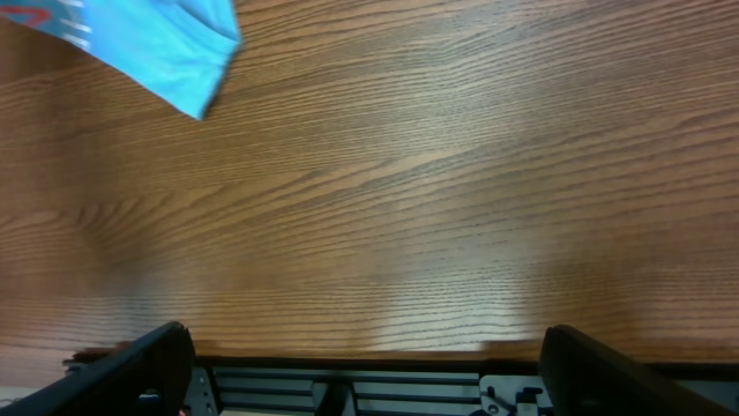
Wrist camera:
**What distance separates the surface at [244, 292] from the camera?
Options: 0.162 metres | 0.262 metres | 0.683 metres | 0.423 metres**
0.423 metres

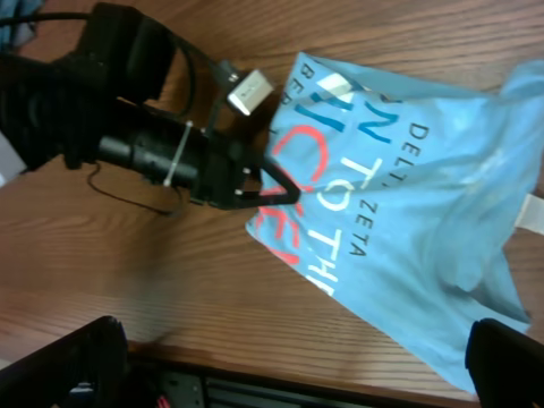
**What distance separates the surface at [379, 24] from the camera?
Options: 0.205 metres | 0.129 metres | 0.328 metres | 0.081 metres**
0.328 metres

